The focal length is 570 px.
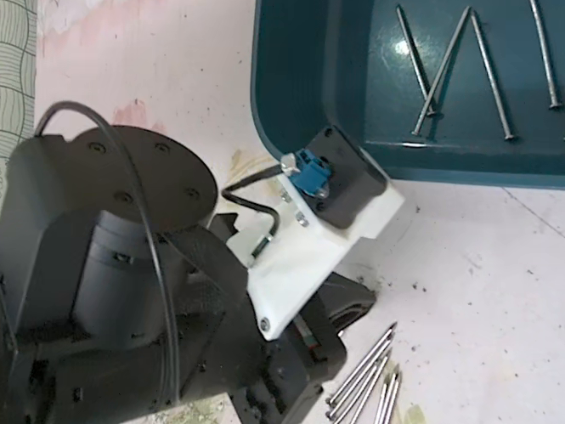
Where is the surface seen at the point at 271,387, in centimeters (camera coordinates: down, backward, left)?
(7.9, -28.7, 0.6)

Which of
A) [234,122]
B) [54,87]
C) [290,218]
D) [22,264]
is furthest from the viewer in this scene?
[54,87]

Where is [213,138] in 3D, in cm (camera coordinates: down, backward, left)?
(-6.1, -49.0, 6.1)

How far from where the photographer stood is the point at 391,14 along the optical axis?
1.194 ft

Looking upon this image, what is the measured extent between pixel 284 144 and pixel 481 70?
0.120m

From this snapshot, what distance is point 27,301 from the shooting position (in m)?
0.189

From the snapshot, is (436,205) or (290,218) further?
(436,205)

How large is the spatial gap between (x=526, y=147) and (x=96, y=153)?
219mm

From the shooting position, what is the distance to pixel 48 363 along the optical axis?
0.219m

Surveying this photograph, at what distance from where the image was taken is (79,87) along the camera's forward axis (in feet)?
2.174

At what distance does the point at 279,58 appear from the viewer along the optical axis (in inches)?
14.48

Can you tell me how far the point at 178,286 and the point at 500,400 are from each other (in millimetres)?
202

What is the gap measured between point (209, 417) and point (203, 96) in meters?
0.255

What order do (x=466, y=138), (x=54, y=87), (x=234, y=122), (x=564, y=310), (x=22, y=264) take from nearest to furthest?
(x=22, y=264)
(x=564, y=310)
(x=466, y=138)
(x=234, y=122)
(x=54, y=87)

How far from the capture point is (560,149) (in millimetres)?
293

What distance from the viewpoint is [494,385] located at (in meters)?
0.322

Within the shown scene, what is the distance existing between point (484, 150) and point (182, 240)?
0.637ft

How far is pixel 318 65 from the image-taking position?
388 millimetres

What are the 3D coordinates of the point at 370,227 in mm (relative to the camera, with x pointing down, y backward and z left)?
(5, -269, -40)

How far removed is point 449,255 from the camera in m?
0.340

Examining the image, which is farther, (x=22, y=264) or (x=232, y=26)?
(x=232, y=26)

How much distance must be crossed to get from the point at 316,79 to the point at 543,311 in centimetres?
19.1
